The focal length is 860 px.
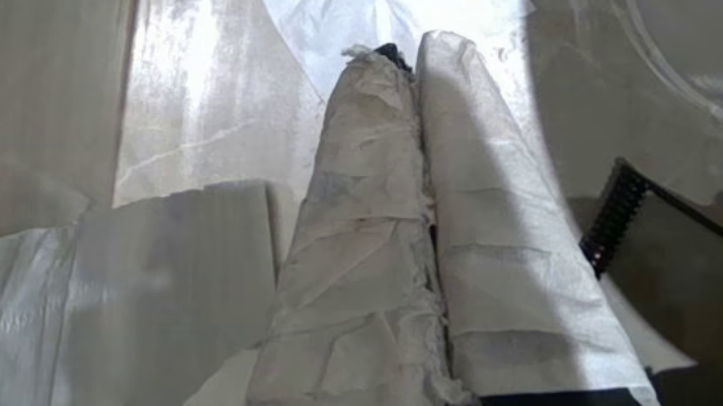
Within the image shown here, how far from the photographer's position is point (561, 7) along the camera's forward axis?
635 mm

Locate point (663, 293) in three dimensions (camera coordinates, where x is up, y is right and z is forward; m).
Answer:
(-0.065, 0.220, 0.645)

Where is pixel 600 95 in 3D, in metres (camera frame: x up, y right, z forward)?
(0.082, 0.177, 0.640)

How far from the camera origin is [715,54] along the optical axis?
55.9 centimetres

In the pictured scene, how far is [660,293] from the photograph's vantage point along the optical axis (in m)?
0.65

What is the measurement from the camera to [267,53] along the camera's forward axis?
2.042 ft

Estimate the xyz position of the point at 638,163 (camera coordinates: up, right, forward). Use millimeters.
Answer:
(31, 205, 644)

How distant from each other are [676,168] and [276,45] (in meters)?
0.31

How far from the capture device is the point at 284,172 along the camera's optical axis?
24.51 inches

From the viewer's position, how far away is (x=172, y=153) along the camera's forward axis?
0.62m

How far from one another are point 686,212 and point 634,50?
12.6cm

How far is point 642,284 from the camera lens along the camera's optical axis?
0.65 m

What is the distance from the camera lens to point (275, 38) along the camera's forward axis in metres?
0.62

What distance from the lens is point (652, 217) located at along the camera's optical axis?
0.65m
